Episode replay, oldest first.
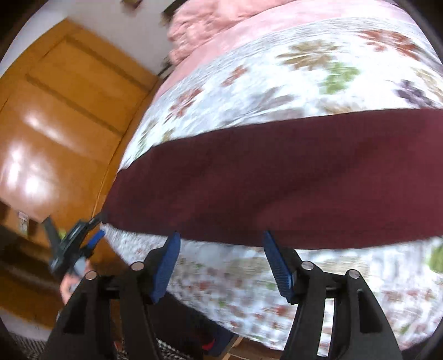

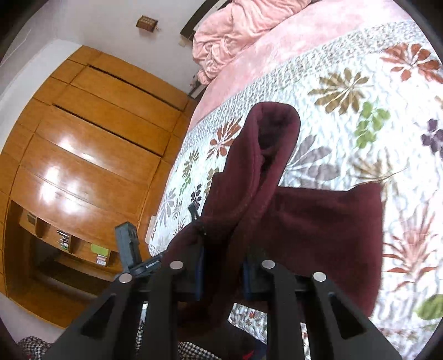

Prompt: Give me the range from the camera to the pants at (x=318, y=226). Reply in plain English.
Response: The camera is 7.3 inches from the pants at (x=318, y=226).

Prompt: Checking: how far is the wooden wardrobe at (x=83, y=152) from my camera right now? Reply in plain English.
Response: Looks like 54.7 inches.

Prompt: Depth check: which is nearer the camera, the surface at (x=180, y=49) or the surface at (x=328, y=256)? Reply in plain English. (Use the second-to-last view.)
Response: The surface at (x=328, y=256) is nearer the lens.

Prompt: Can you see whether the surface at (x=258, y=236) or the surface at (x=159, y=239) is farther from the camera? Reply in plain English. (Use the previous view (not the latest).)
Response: The surface at (x=159, y=239).

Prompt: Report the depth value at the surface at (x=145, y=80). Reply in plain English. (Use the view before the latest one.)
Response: Close to 71.5 inches.

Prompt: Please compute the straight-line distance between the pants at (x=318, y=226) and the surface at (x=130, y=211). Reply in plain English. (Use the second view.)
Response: Around 73.7 inches, point to point.

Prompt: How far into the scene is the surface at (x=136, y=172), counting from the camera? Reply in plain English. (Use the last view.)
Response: Close to 68.5 inches.

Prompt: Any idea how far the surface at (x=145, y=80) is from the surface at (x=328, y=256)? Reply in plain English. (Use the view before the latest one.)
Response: Roughly 101.2 inches.

